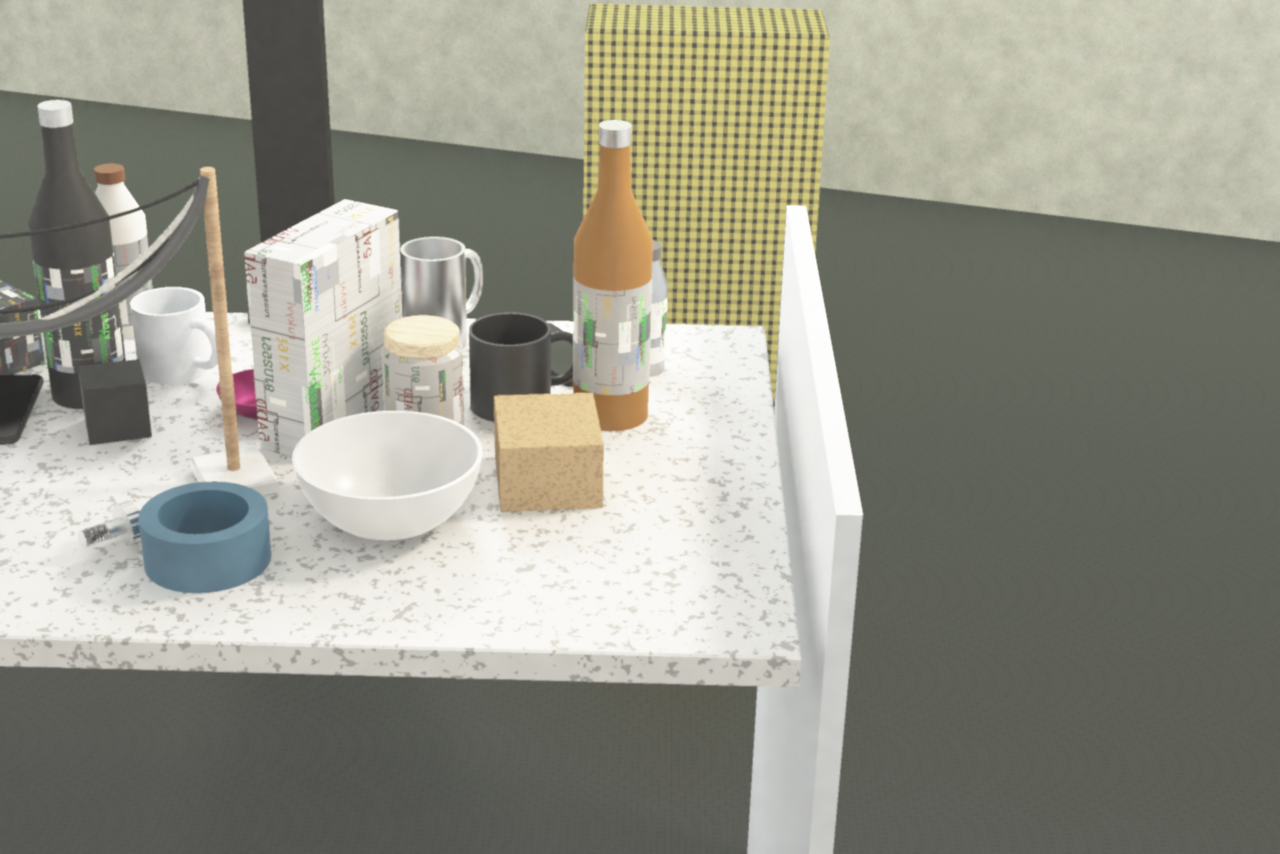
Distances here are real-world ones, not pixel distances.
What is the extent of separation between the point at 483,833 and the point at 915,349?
1749 millimetres

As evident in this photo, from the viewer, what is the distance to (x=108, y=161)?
4779 millimetres

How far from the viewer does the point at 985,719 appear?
2697 millimetres

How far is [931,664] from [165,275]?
6.883ft

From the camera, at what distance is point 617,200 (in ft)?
5.701

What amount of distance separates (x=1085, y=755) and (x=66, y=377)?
1.528 m

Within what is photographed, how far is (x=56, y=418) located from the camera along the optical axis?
5.987 feet

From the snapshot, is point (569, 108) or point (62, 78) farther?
point (62, 78)

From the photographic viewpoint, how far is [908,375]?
3734mm

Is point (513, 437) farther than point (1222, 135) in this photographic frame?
No

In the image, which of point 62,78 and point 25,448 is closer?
point 25,448

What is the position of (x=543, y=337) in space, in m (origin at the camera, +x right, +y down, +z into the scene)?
(-0.095, -0.088, 1.818)

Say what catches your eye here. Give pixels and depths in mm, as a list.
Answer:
- cube (115, 401): 1764 mm

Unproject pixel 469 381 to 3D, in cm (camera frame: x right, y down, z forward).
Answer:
(-17.7, -4.7, 191.9)

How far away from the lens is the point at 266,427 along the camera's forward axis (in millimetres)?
1762

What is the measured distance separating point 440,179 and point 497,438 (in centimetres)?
311.2

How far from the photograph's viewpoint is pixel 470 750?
8.546 ft

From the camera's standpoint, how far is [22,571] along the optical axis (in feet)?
5.155
